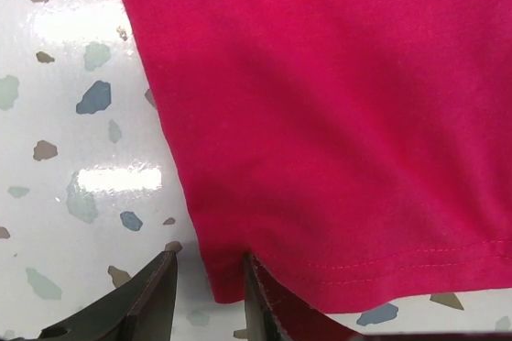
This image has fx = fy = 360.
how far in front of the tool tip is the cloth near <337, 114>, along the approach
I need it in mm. 27 mm from the fingertips.
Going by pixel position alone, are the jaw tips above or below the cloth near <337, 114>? The jaw tips appear below the cloth near <337, 114> in the picture.
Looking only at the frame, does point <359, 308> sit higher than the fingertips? No.
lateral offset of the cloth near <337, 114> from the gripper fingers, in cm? Close to 4.7 cm to the right.
